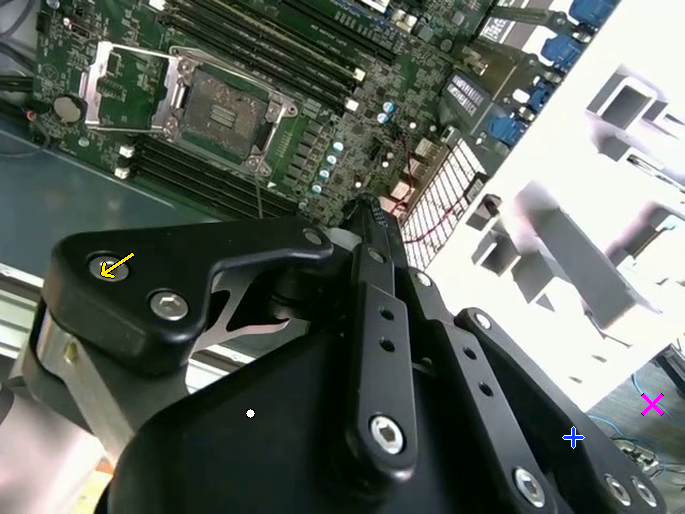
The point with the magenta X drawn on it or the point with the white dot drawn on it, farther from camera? point with the magenta X drawn on it
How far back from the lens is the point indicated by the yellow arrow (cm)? 7.3
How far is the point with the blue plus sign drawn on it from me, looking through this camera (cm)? 8.8
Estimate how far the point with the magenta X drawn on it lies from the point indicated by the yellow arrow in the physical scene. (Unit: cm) 215.5
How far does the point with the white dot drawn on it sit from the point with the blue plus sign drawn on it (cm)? 6.8
